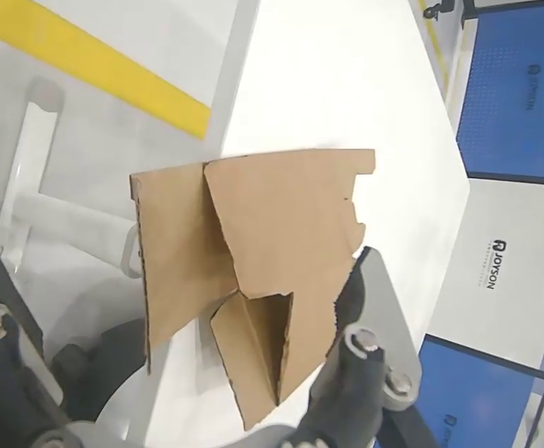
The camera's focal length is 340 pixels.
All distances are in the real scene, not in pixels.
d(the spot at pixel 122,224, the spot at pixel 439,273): 79cm.
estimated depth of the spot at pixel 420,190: 56cm.
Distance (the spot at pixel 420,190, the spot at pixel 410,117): 16cm.
